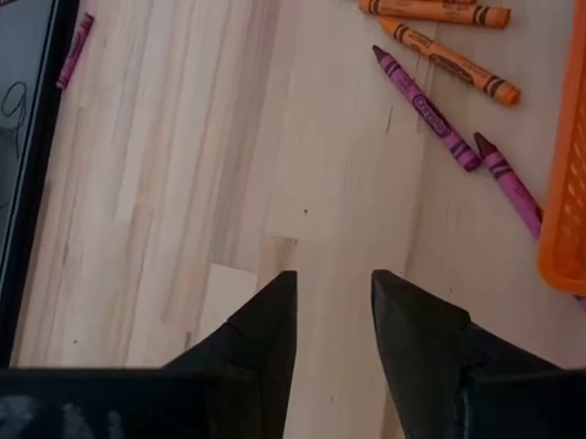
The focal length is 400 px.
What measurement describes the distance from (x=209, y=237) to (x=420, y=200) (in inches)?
5.78

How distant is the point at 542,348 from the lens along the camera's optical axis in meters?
0.166

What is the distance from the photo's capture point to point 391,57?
21.7cm

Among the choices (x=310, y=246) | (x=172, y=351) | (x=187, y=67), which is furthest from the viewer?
(x=187, y=67)

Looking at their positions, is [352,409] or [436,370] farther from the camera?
[352,409]

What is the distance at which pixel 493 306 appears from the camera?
0.178 metres

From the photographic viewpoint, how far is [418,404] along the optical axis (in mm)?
75

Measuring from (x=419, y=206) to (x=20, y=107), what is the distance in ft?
1.412

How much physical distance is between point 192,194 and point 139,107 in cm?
10.9

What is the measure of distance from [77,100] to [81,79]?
21 mm

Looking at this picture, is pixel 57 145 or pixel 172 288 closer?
pixel 172 288

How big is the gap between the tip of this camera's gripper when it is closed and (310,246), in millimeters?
125

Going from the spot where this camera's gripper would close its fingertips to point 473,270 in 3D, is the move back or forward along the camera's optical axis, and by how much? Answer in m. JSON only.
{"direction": "forward", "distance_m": 0.076}

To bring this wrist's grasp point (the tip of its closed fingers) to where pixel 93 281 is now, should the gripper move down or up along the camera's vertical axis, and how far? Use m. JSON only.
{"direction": "down", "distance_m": 0.033}

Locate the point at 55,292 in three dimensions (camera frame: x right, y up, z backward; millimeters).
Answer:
(-220, -68, -372)

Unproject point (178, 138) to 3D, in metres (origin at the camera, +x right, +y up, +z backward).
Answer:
(-0.088, 0.063, -0.310)

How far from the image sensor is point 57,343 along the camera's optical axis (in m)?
0.358

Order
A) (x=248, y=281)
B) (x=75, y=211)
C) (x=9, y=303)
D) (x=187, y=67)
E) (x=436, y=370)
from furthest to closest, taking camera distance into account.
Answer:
1. (x=9, y=303)
2. (x=75, y=211)
3. (x=187, y=67)
4. (x=248, y=281)
5. (x=436, y=370)

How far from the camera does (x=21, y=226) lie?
40.7 centimetres

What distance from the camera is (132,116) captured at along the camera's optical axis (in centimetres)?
34.7

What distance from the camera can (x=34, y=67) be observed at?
41.9 cm

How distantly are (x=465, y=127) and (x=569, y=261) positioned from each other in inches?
3.30

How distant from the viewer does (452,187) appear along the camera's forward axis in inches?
7.70

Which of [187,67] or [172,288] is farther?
[187,67]

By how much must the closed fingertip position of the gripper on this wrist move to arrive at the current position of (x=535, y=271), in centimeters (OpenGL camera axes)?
(9.4, -0.3, -6.2)

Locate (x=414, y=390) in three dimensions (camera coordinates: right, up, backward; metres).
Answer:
(0.024, -0.033, -0.076)

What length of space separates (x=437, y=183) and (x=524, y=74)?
0.212ft
